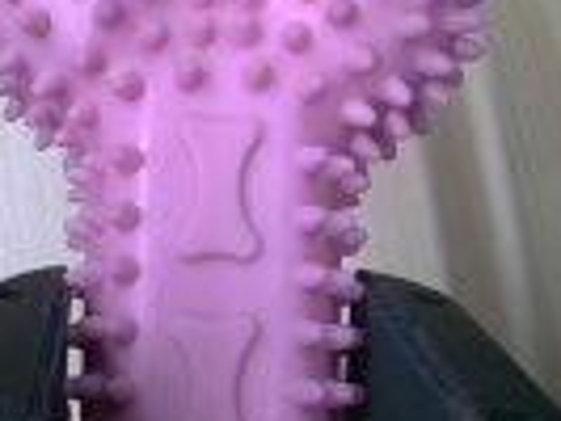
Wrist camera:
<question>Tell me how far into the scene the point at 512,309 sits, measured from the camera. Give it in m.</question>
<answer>Somewhere near 0.221m.</answer>
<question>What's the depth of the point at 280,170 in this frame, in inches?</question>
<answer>I'd say 3.2in.</answer>
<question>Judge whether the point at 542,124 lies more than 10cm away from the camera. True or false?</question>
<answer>true</answer>
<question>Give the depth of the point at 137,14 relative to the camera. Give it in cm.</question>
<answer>That's 8.3cm.</answer>
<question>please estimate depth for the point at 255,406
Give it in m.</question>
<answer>Maybe 0.077m.</answer>
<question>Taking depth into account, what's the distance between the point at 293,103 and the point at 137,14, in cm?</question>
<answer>Somewhere around 1.6cm.</answer>
